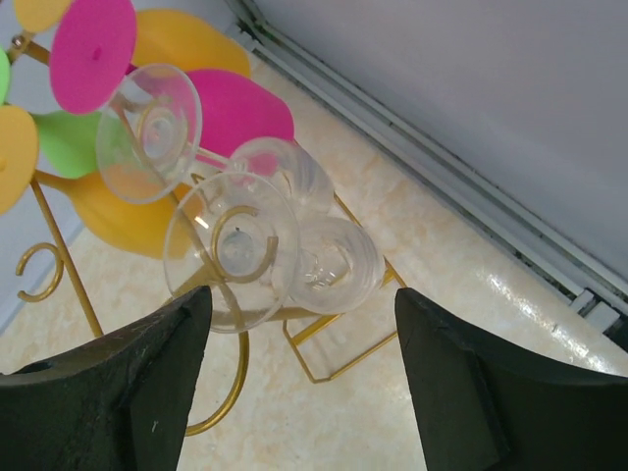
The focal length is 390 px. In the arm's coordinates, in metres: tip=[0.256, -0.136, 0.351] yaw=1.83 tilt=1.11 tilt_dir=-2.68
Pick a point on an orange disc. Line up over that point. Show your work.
Orange disc: at (18, 130)
Spot straight below the gripper: (414, 307)
Offset right in the image ≈ -0.194 m
Offset up in the image ≈ 0.101 m
Image right, in the arm's axes = (cos(yaw), sin(yaw)) = (cos(1.83), sin(1.83)) = (-0.256, 0.967)
Image up, in the arm's axes = (-sin(yaw), cos(yaw)) = (-0.967, -0.256)
Move = offset right × image right + offset up × image up = -0.194 × (-0.256, 0.967) + 0.101 × (-0.967, -0.256) = (-0.048, -0.213) m
Target = tip + move = (0.256, -0.136) + (-0.048, -0.213) = (0.208, -0.349) m
Length of the move = √((-0.048)² + (-0.213)²) = 0.218 m
Lined up to begin with (within 0.02 m)? 0.218 ≥ 0.02, so no
